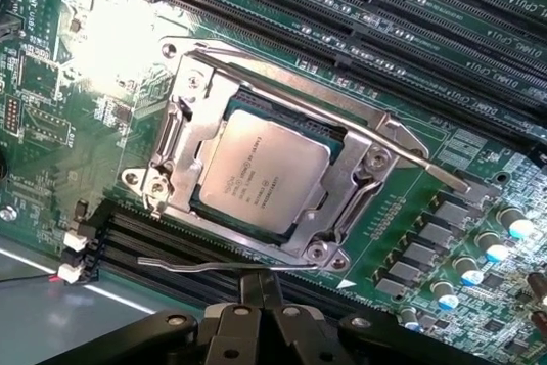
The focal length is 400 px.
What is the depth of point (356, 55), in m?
0.128
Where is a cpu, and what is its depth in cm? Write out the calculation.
Position in the image: (264, 177)
Edge pixels: (216, 151), (308, 195)
Span in the image = √((308 - 216)² + (195 - 151)²) = 102 px
Physical span ≈ 3.7 cm
Depth = focal length · physical span / span in the image = 400 · 3.7 / 102 = 14.5 cm
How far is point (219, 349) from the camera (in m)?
0.089
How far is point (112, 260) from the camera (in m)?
0.184
